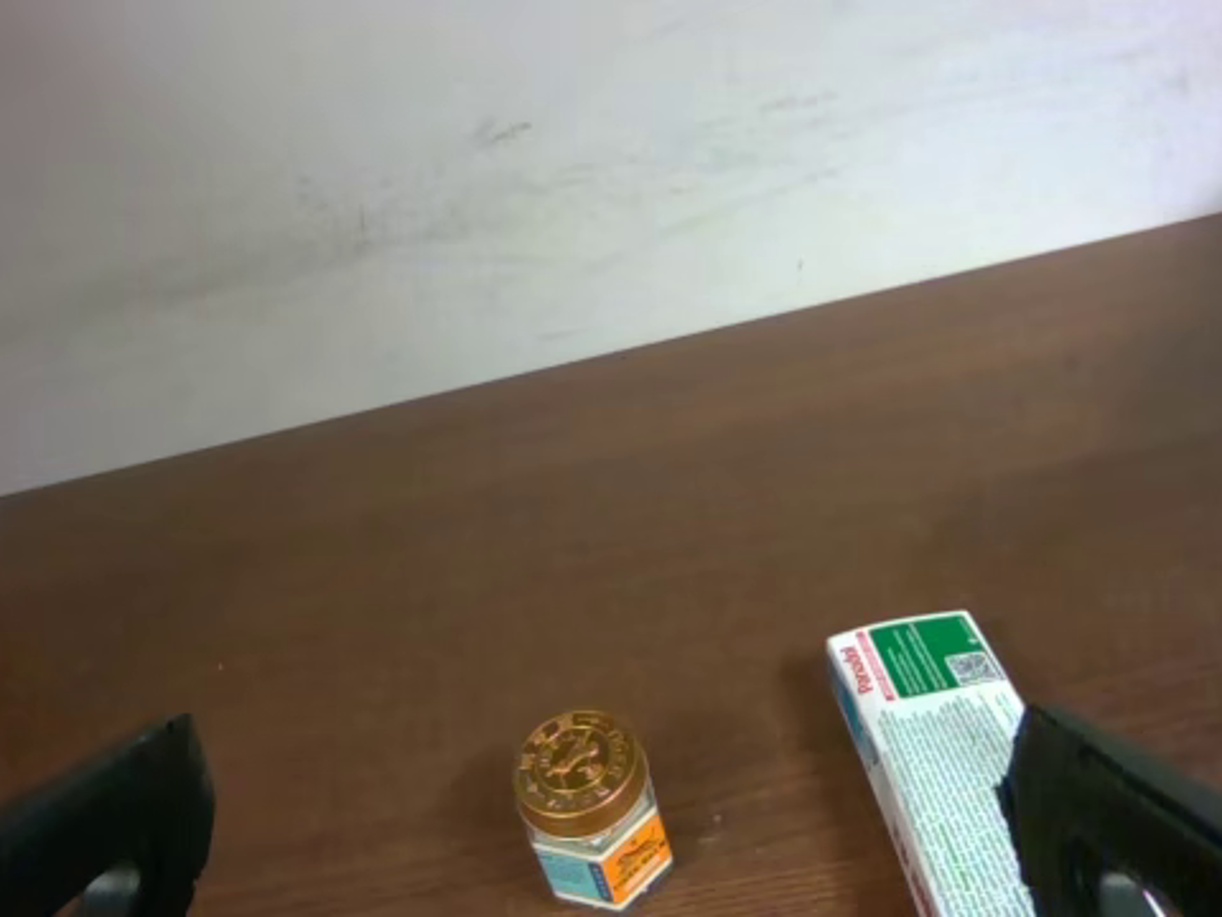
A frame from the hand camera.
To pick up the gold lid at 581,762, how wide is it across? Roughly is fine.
It measures about 0.04 m.
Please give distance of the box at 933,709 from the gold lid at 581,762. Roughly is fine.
The distance is about 0.11 m.
